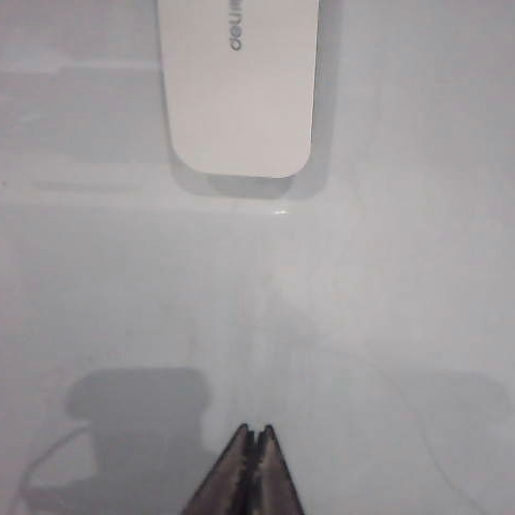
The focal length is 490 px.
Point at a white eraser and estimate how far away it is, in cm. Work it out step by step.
Position in the image: (238, 58)
Endpoints: (165, 89), (313, 89)
Size in the image = 313 - 165 = 148 px
Real size ≈ 6.2 cm
Distance from the camera = focal length × real size / size in the image = 490 × 6.2 / 148 = 20.5 cm
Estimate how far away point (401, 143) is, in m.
0.230
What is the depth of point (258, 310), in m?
0.261
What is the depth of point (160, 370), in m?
0.276
